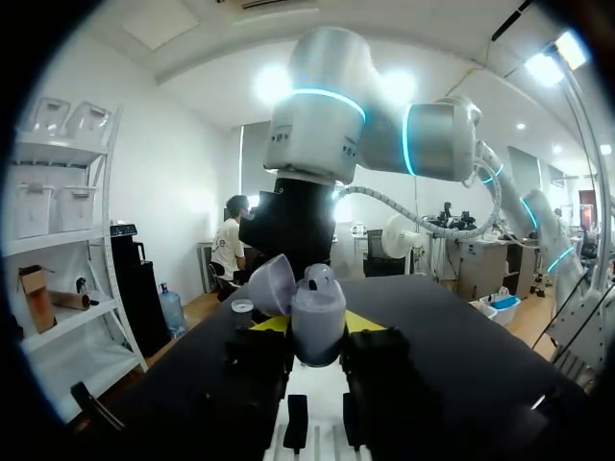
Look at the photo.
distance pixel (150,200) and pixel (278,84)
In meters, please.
1.86 meters
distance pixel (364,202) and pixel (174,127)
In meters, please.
2.68 meters
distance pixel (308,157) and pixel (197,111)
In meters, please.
2.91 meters
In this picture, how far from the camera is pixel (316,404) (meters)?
0.18 meters
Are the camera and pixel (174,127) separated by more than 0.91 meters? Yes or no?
yes
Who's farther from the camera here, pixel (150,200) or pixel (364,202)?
pixel (364,202)
